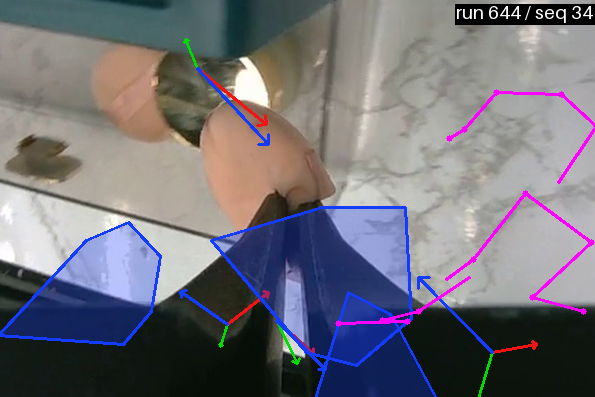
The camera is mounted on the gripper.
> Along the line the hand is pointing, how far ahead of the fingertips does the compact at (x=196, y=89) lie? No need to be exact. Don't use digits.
nine centimetres
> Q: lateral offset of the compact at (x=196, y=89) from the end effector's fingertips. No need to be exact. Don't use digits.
left by four centimetres
